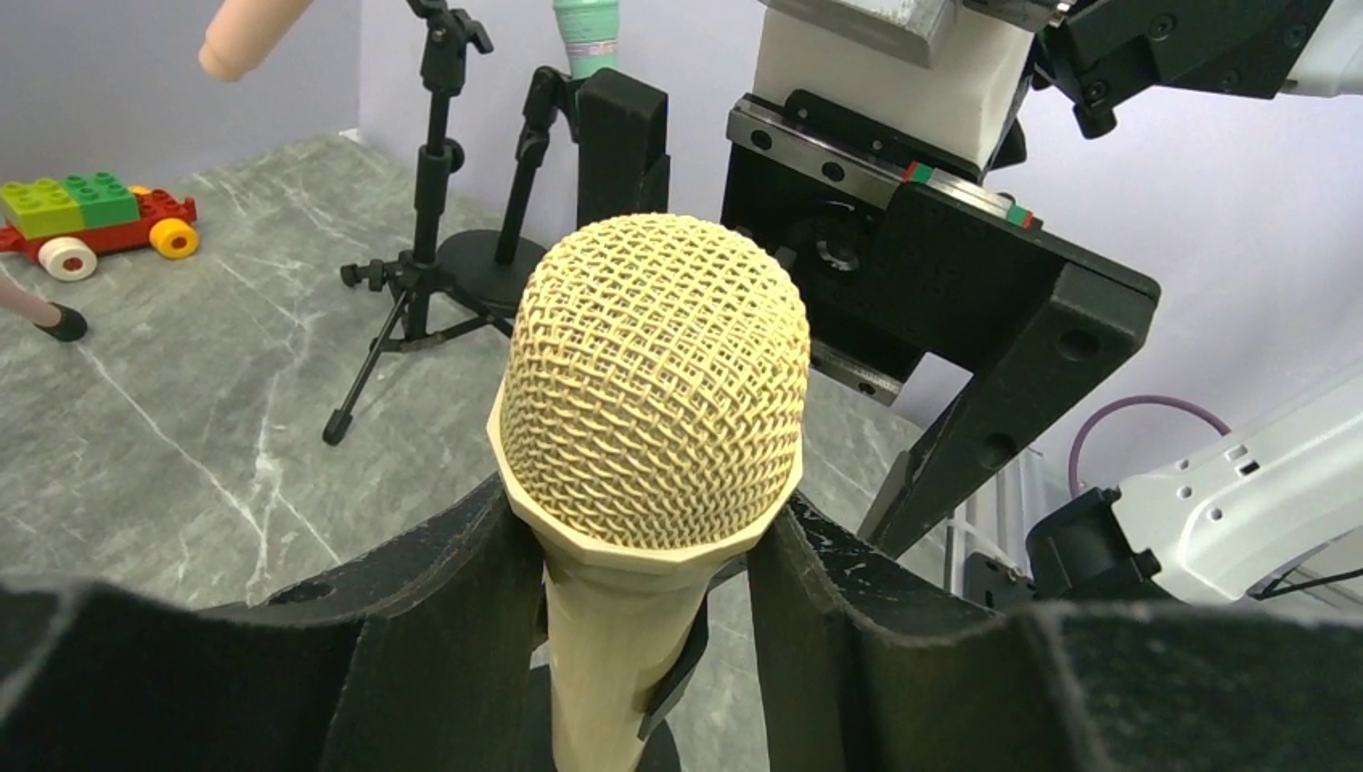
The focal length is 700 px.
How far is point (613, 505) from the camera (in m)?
0.096
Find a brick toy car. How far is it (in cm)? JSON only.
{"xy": [77, 217], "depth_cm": 45.3}
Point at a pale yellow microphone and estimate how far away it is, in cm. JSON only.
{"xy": [654, 381], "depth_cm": 8.8}
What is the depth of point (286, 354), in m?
0.476
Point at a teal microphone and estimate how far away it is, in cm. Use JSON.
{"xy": [584, 32], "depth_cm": 46.7}
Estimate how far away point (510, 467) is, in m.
0.102
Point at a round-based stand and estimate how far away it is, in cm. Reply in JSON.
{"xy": [489, 280], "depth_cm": 58.5}
